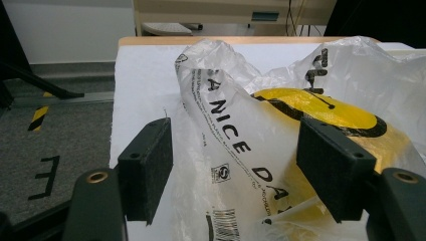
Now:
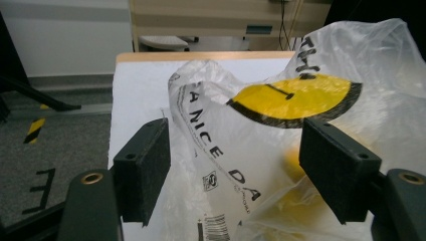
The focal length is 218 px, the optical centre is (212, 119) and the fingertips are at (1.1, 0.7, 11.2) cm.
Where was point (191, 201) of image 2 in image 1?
[199, 192]
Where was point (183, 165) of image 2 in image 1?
[191, 153]
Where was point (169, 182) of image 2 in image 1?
[177, 169]
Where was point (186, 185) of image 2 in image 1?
[194, 174]
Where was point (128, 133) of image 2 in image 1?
[130, 118]
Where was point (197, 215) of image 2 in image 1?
[205, 207]
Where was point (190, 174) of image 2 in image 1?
[198, 163]
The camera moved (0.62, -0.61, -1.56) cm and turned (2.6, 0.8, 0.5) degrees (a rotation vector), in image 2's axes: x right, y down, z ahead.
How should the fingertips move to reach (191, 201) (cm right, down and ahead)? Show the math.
Match in image 1: (199, 192)
Lens distortion: small
With the camera's turn undone = (199, 192) rotated by (-2.6, -0.8, -0.5) degrees = (196, 203)
Parallax in x = 196 − 191 = 5 px, too small to triangulate
Estimated depth ≈ 21.2 cm
Right of the camera = (x − centre x) × depth ÷ focal length = (191 − 212) × 21.2 ÷ 218 = -2.0 cm
Down from the camera = (y − centre y) × depth ÷ focal length = (201 − 119) × 21.2 ÷ 218 = 8.0 cm
From the fingertips = (right, down, depth) − fingertips = (-2.0, 8.0, 21.2) − (1.1, 0.7, 11.2) = (-3.1, 7.3, 10.0) cm
Is that point where the fingertips would close? no
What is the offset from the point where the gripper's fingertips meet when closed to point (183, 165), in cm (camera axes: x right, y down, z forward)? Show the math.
Match in image 1: (191, 153)
Lens distortion: small
With the camera's turn undone = (191, 153) rotated by (-2.6, -0.8, -0.5) degrees = (188, 163)
Parallax in x = 188 − 183 = 5 px, too small to triangulate
Estimated depth ≈ 23.9 cm
Right of the camera = (x − centre x) × depth ÷ focal length = (183 − 212) × 23.9 ÷ 218 = -3.2 cm
Down from the camera = (y − centre y) × depth ÷ focal length = (165 − 119) × 23.9 ÷ 218 = 5.0 cm
From the fingertips = (right, down, depth) − fingertips = (-3.2, 5.0, 23.9) − (1.1, 0.7, 11.2) = (-4.3, 4.3, 12.7) cm
Is that point where the fingertips would close? no
